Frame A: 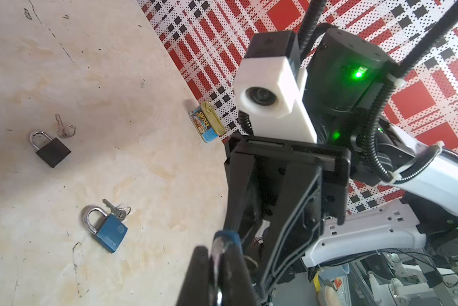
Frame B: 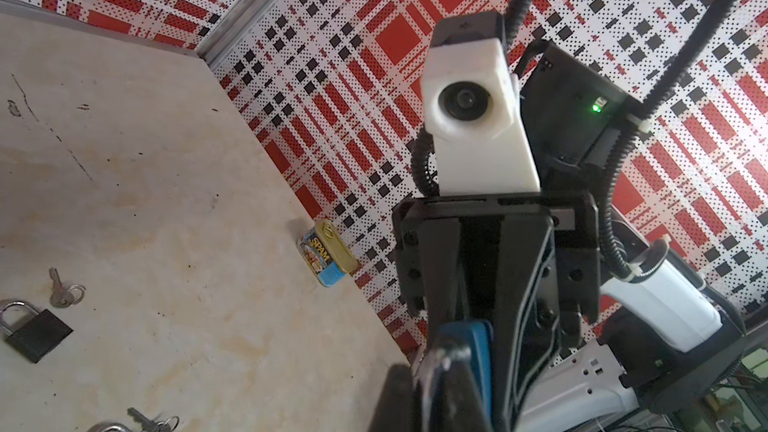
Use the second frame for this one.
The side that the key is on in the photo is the left.
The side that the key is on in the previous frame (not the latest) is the left.
